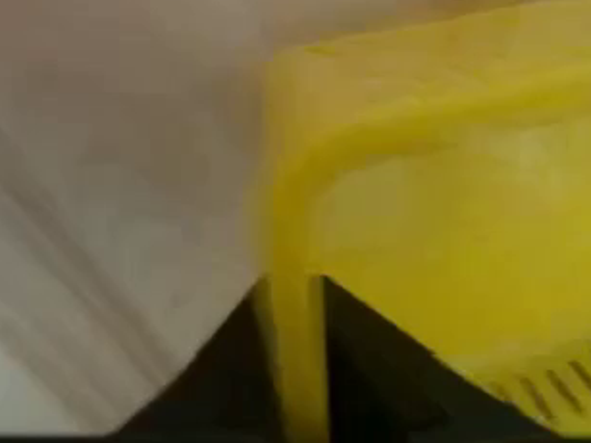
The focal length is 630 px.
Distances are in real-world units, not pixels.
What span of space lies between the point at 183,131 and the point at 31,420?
0.076 metres

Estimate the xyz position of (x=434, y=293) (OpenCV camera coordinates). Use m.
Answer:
(0.029, 0.015, 0.138)

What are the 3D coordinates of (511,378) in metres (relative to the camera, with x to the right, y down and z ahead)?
(0.051, 0.037, 0.156)

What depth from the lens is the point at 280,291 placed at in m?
0.092

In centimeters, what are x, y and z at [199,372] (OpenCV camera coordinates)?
(-1.0, 1.6, 6.8)

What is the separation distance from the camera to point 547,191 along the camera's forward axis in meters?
0.133

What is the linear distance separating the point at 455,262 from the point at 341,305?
2.13 inches

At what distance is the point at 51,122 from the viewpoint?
4.18 inches

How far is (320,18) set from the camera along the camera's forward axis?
0.107 metres

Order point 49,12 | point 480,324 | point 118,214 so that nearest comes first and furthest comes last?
point 49,12
point 118,214
point 480,324

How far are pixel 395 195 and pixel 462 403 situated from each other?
0.063m

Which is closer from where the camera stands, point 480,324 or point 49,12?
point 49,12

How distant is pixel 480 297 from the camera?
0.143m

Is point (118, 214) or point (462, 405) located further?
point (118, 214)

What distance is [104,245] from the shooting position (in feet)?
0.399

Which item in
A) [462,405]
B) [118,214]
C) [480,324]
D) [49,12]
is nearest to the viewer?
[462,405]

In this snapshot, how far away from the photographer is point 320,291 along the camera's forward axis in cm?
9.6

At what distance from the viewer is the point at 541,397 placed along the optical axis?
0.506 ft

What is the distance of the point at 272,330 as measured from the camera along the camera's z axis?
79 mm

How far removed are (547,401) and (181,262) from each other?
0.092 m

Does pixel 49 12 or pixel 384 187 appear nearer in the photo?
pixel 49 12

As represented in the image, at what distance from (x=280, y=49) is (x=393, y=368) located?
0.062 metres

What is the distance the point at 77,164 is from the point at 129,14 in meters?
0.029
